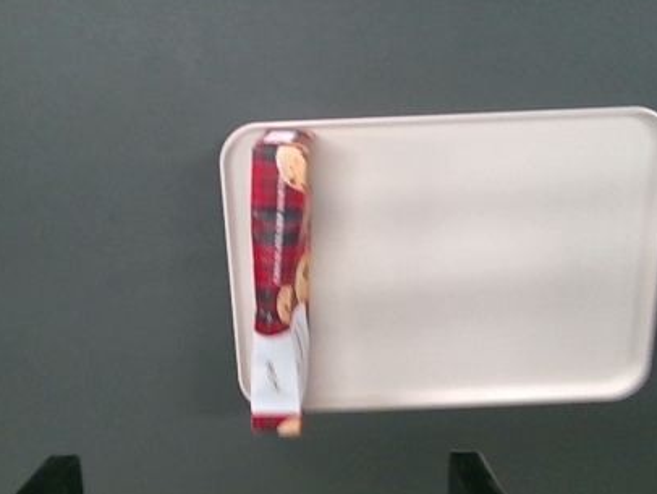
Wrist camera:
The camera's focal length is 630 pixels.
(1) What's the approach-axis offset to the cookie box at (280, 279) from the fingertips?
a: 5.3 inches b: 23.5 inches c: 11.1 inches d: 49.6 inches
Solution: c
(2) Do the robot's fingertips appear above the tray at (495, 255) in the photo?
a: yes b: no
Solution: b
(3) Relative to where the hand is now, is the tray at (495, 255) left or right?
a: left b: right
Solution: b
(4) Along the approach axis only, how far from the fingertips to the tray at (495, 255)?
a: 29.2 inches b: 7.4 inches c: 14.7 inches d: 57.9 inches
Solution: c
